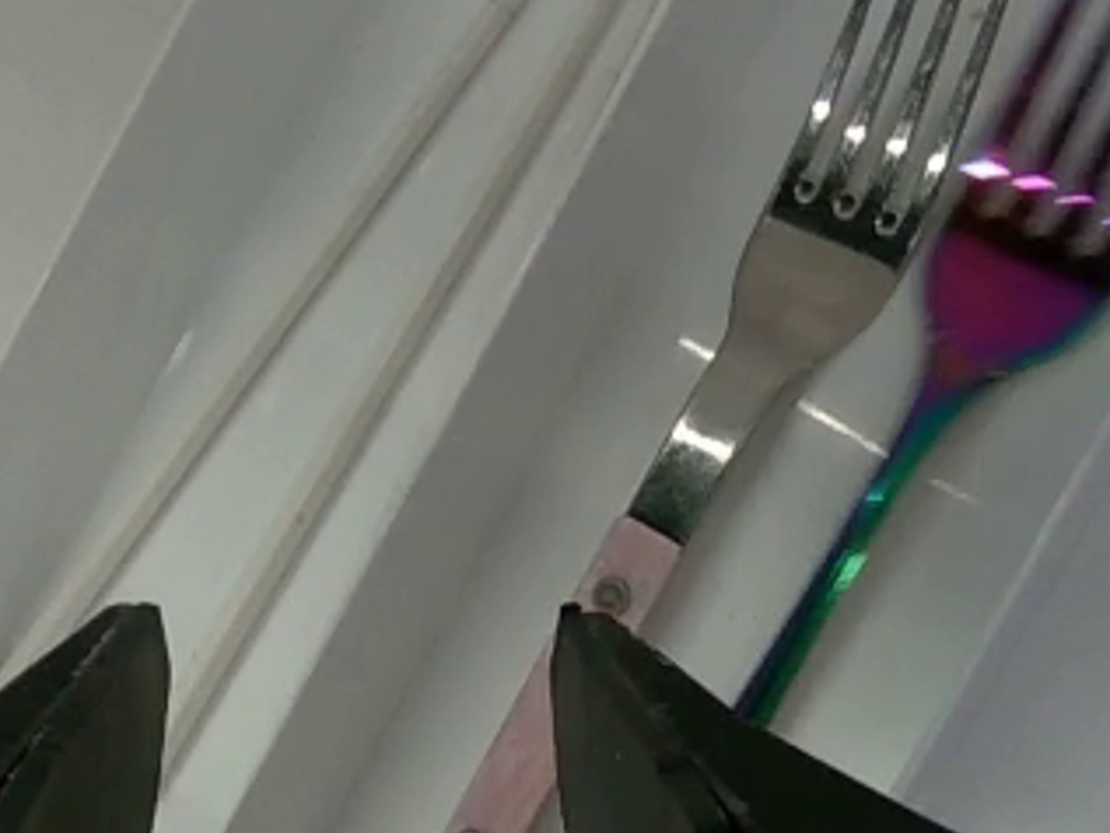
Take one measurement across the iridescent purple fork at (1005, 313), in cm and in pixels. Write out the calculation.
Physical size: about 2.3 cm
Edge pixels: (924, 275), (1069, 344)
Apparent size = sqrt((1069 - 924)^2 + (344 - 275)^2) = 161 px
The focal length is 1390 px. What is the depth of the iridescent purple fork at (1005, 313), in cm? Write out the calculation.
Depth = focal length * physical size / apparent size = 1390 * 2.3 / 161 = 19.9 cm
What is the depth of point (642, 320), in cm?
22.9
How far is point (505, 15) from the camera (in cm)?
25.3
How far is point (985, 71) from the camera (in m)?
0.206
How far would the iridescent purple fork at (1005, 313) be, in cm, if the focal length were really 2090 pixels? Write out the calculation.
Depth = focal length * physical size / apparent size = 2090 * 2.3 / 161 = 29.9 cm
